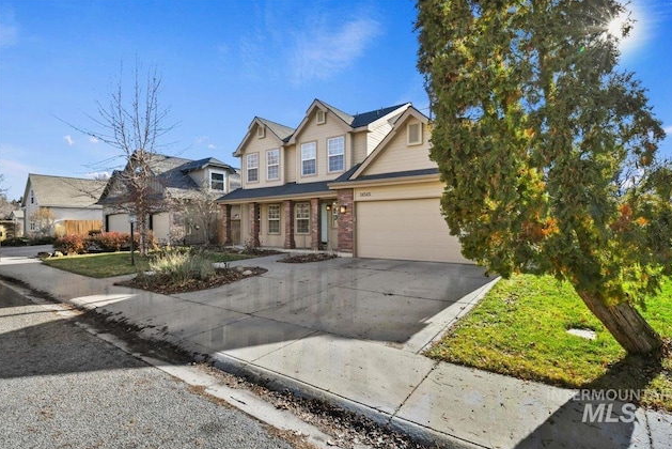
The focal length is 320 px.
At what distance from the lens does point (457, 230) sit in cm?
451

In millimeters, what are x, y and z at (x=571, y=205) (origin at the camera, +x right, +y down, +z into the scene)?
(2361, -188, 3220)

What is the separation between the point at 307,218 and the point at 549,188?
45.9ft

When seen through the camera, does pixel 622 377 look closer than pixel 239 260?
Yes

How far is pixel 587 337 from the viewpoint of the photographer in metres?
4.53

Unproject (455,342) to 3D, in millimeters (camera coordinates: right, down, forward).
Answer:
(1687, 1665, 4512)

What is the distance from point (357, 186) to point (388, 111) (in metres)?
6.06

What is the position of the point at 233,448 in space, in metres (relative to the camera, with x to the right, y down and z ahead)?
(-0.83, 1.82, 2.60)

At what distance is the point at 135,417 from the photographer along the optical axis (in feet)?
9.94

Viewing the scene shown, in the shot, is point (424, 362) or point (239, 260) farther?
point (239, 260)

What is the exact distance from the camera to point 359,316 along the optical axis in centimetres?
579

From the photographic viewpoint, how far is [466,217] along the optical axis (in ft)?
14.2

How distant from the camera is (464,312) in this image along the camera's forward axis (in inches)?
225

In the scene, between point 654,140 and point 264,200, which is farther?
point 264,200

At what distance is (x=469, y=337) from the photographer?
184 inches

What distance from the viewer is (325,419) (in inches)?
120

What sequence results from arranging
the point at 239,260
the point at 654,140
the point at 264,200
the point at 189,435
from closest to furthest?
the point at 189,435, the point at 654,140, the point at 239,260, the point at 264,200

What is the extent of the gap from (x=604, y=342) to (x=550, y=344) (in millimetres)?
724

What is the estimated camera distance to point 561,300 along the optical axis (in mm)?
6165

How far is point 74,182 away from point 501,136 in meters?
47.7

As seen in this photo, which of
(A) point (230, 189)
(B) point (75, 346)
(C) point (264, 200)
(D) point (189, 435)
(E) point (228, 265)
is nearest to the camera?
(D) point (189, 435)

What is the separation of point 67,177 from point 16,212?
12.4 meters

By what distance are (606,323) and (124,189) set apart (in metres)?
18.0
